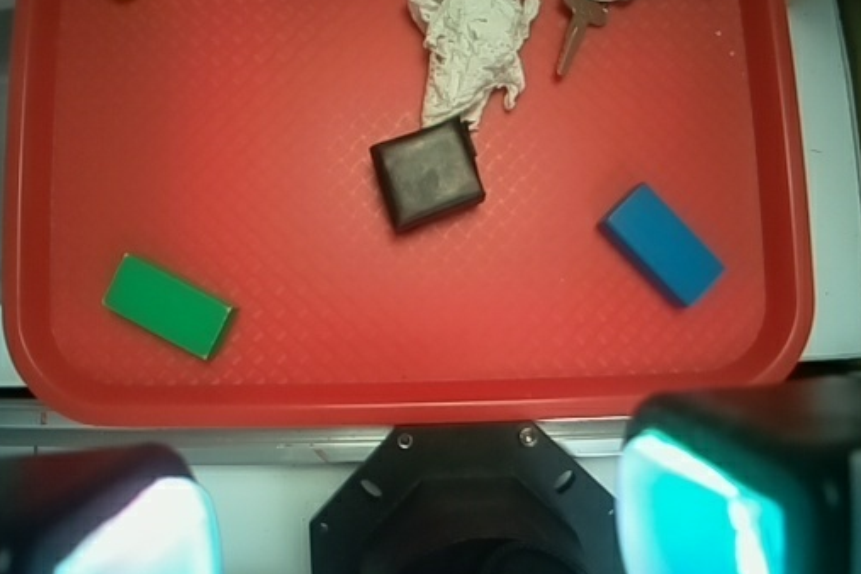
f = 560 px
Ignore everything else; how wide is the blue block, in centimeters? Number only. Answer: 3.3
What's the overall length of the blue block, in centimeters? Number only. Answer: 6.2
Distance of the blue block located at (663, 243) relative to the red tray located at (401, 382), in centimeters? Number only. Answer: 14.5
